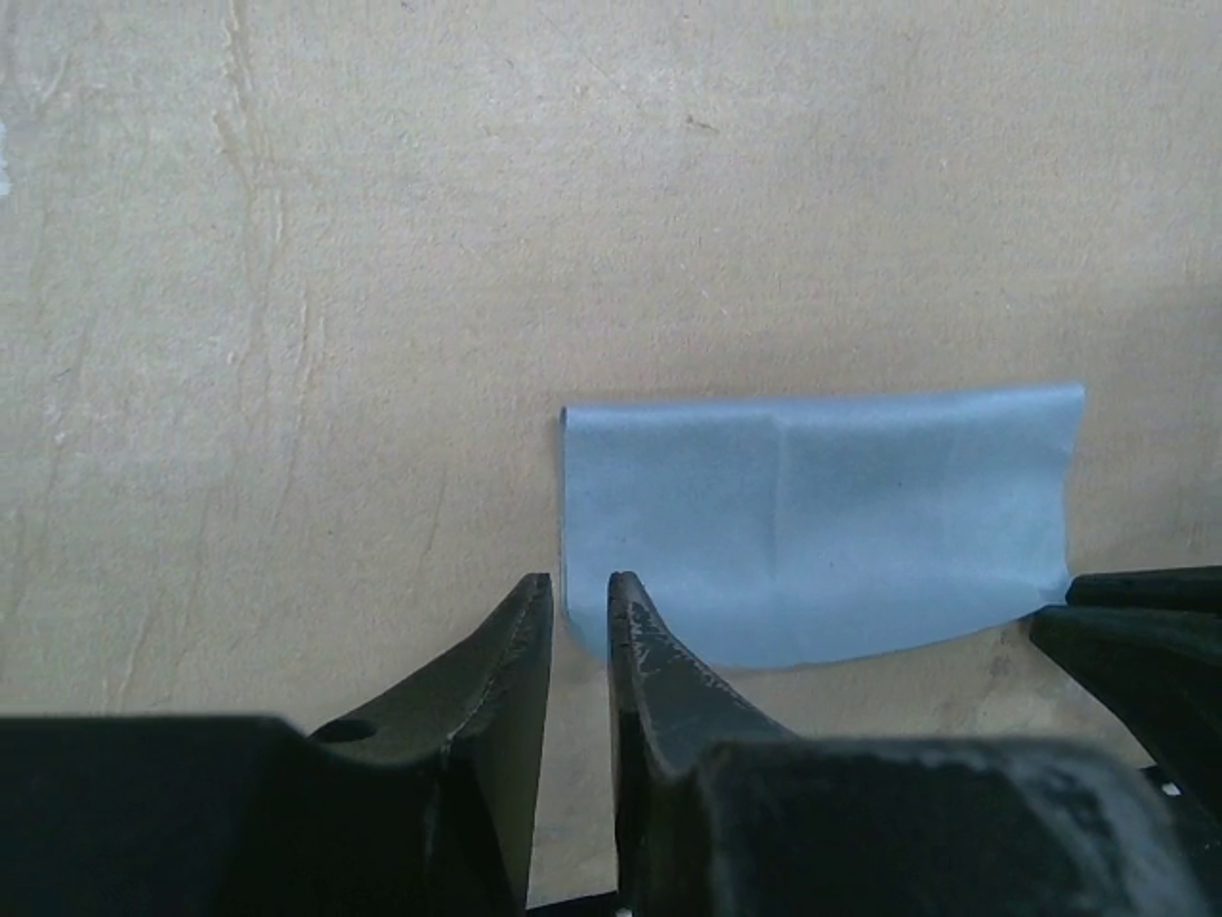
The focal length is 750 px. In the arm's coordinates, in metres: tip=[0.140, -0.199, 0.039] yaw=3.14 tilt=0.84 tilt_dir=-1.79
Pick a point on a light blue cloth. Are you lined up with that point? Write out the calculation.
Light blue cloth: pixel (795, 530)
Going straight down, the gripper lands at: (558, 569)
Offset right in the picture ≈ 0.060 m
Offset up in the picture ≈ 0.008 m
Picture right, in the arm's axes = (cos(yaw), sin(yaw)) = (cos(3.14), sin(3.14)) = (-1.000, 0.002)
Picture up, in the arm's axes = (-sin(yaw), cos(yaw)) = (-0.002, -1.000)
Move = offset right × picture right + offset up × picture up = 0.060 × (-1.000, 0.002) + 0.008 × (-0.002, -1.000) = (-0.060, -0.008) m
Goal = tip + move = (0.140, -0.199) + (-0.060, -0.008) = (0.080, -0.207) m
Distance to move = √((-0.060)² + (-0.008)²) = 0.061 m
Lined up (within 0.02 m)? 0.061 ≥ 0.02, so no
